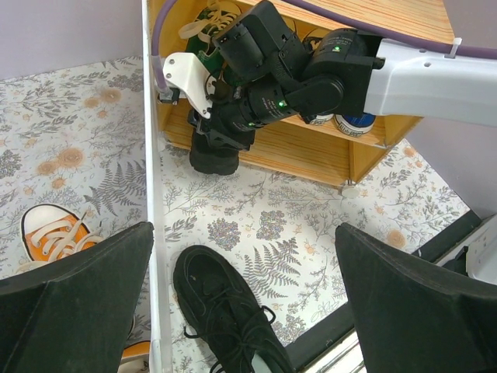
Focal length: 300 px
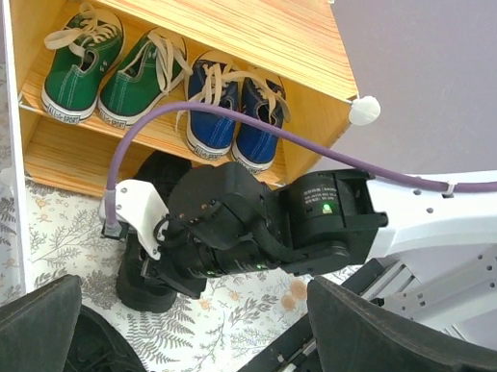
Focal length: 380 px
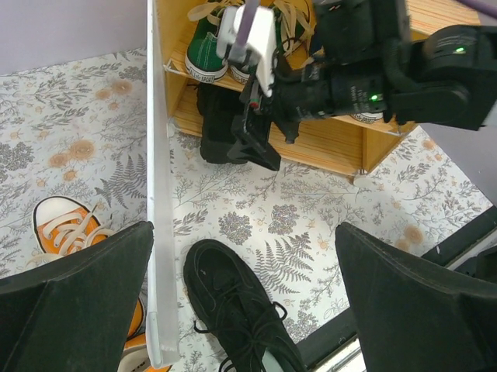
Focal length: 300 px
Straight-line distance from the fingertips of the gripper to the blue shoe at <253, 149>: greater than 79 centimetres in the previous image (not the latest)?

No.

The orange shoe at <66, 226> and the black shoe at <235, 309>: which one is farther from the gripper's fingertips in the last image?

orange shoe

